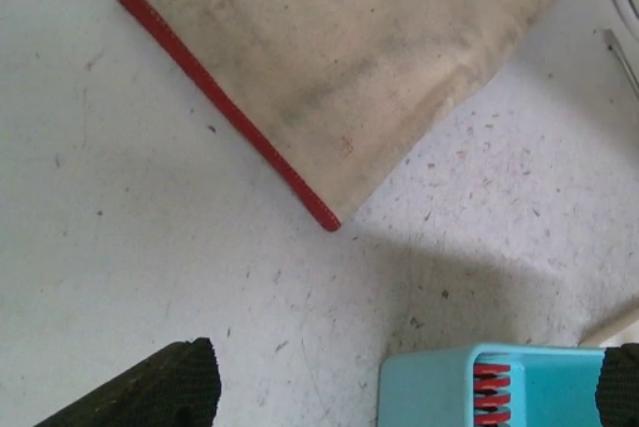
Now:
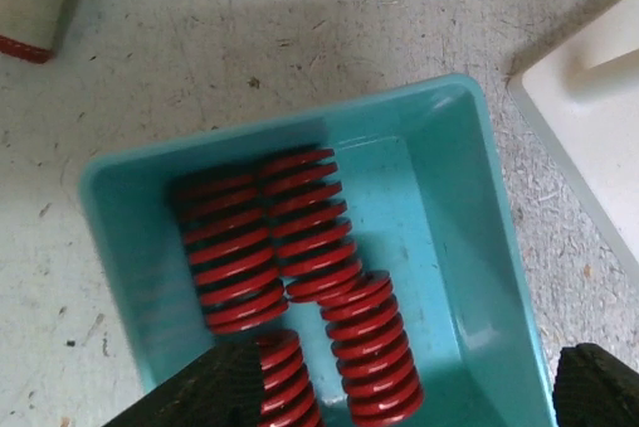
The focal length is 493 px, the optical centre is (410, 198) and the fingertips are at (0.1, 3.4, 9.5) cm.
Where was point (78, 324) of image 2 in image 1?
out of view
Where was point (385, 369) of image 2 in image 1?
out of view
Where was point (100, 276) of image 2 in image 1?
[300, 419]
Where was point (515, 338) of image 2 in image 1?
out of view
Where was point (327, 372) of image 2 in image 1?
out of view
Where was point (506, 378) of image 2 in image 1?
out of view
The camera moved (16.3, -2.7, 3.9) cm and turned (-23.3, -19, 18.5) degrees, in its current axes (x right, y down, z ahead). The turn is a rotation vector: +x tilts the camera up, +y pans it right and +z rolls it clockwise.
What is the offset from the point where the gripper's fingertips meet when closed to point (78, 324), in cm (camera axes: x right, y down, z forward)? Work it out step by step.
In image 1: out of view, so can't triangulate
Estimated depth ~ 18.6 cm
Right of the camera ~ -12.7 cm
Down from the camera ~ 4.8 cm
Offset = (right, down, depth) - fingertips = (-12.7, 4.8, 18.6) - (0.1, 3.4, 9.5) = (-12.8, 1.4, 9.1) cm
Would the fingertips close on that exact spot? no
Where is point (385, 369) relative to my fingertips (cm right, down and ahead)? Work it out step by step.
In image 1: out of view, so can't triangulate
Estimated depth ~ 17.9 cm
Right of the camera = (x - centre x) * depth / focal length = (385 - 410) * 17.9 / 493 = -0.9 cm
Down from the camera = (y - centre y) * depth / focal length = (369 - 198) * 17.9 / 493 = 6.2 cm
Offset = (right, down, depth) - fingertips = (-0.9, 6.2, 17.9) - (0.1, 3.4, 9.5) = (-1.0, 2.8, 8.4) cm
Would the fingertips close on that exact spot? no
